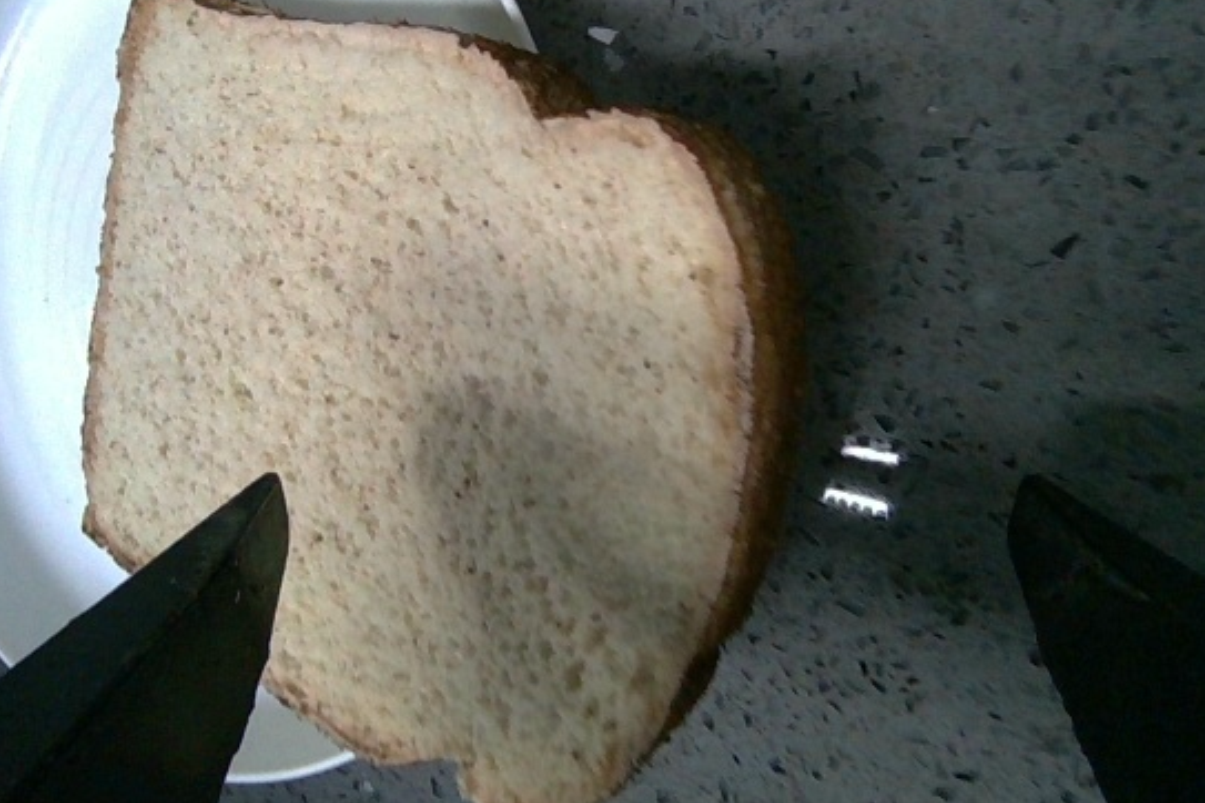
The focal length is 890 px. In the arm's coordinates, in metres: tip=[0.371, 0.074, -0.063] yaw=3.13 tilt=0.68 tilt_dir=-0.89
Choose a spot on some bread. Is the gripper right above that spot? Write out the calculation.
Bread: at (416, 285)
Where the gripper would land: (632, 497)
Offset right in the picture: about -0.034 m
Offset up in the picture: about 0.024 m
Picture right, in the arm's axes = (cos(yaw), sin(yaw)) = (cos(3.13), sin(3.13)) = (-1.000, 0.012)
Picture up, in the arm's axes = (-sin(yaw), cos(yaw)) = (-0.012, -1.000)
Move = offset right * picture right + offset up * picture up = -0.034 * (-1.000, 0.012) + 0.024 * (-0.012, -1.000) = (0.034, -0.024) m
Target = tip + move = (0.371, 0.074) + (0.034, -0.024) = (0.405, 0.050) m
Length of the move = sqrt(0.034^2 + (-0.024)^2) = 0.042 m
Lined up (within 0.02 m)? 0.042 >= 0.02, so no
